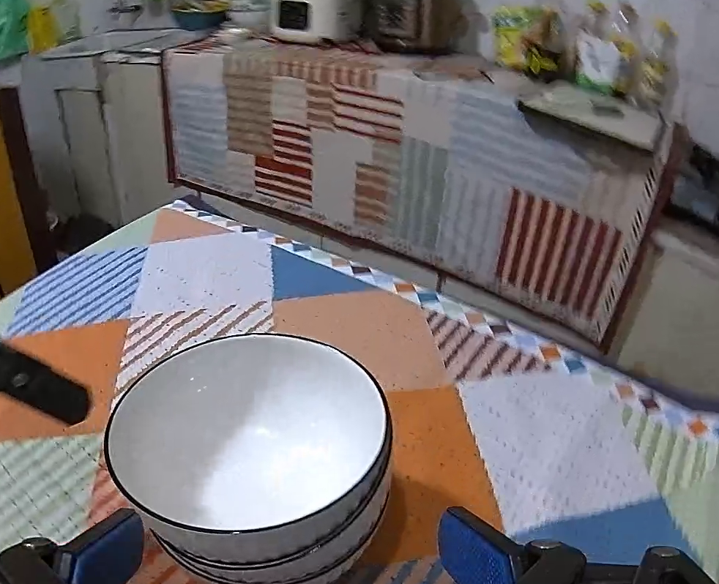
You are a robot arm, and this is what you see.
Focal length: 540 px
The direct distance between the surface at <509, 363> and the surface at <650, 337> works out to 0.83 meters.
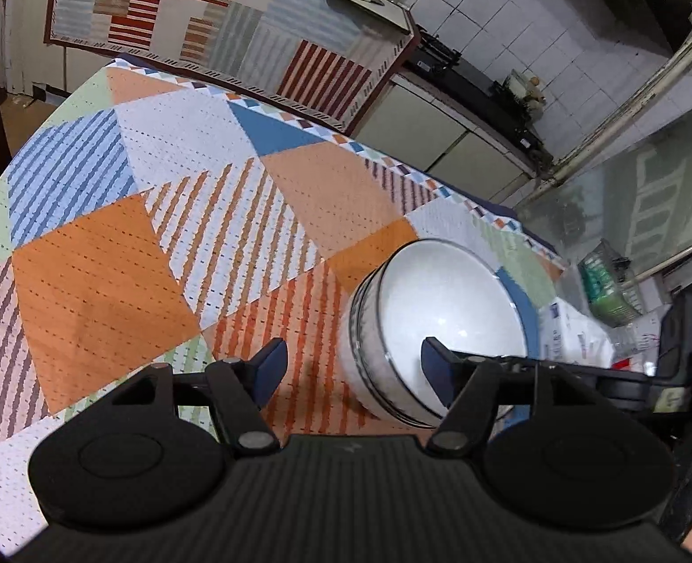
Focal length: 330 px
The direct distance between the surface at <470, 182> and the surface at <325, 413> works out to 1.26 meters.
